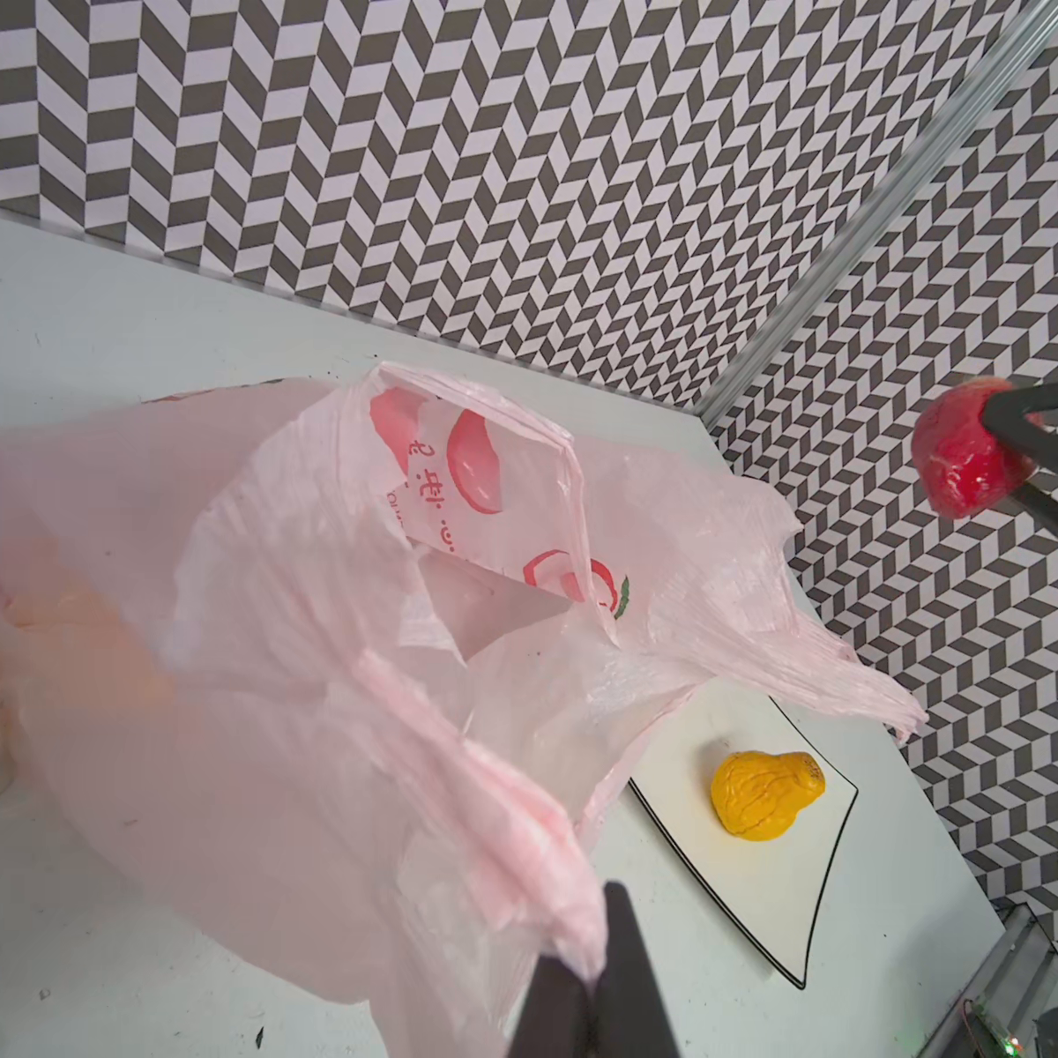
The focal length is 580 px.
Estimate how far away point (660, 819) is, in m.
0.436
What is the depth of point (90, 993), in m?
0.231
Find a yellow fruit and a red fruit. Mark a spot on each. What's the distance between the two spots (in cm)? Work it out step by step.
Yellow fruit: at (763, 792), depth ≈ 44.8 cm
Red fruit: at (966, 459), depth ≈ 27.0 cm
Gap in the image plane ≈ 20.6 cm
Depth gap = 44.8 - 27.0 = 17.8 cm
Distance = √(gap in the image plane² + depth gap²) = √(20.6² + 17.8²) = 27.2 cm
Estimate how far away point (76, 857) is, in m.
0.250
